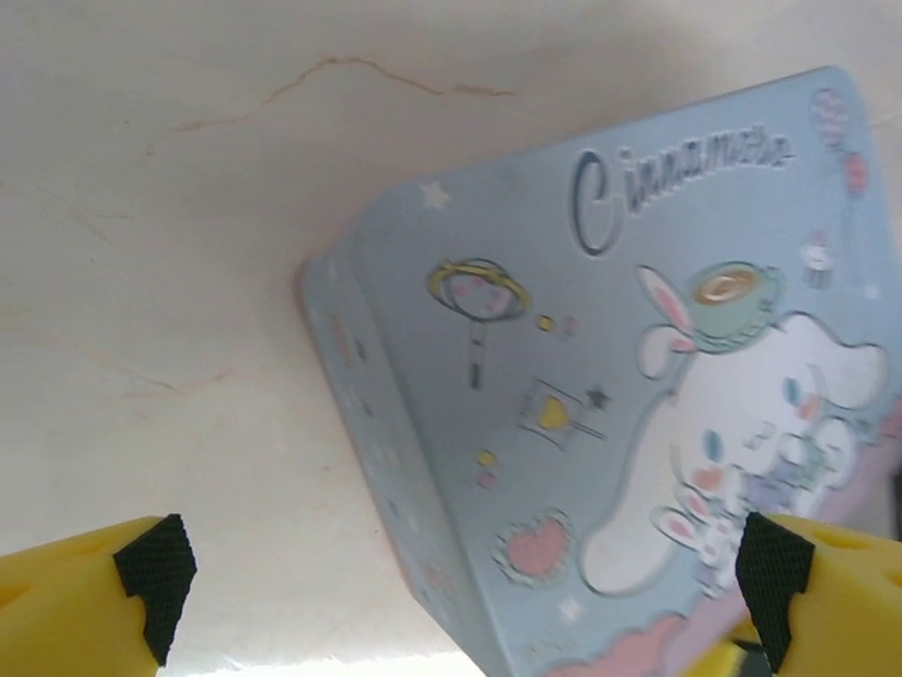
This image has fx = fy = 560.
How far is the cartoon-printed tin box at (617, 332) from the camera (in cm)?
13.7
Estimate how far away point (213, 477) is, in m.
0.159
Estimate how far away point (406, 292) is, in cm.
10.7
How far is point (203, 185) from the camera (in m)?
0.159
